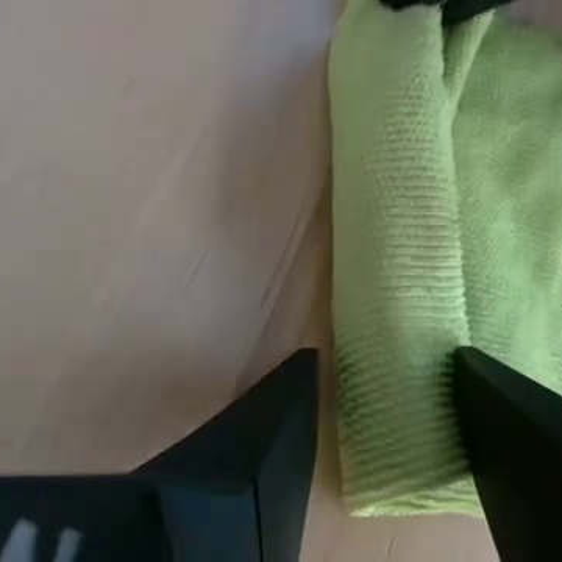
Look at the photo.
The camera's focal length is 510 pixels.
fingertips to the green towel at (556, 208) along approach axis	0.055 m
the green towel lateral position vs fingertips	0.055 m right
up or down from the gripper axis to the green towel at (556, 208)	up
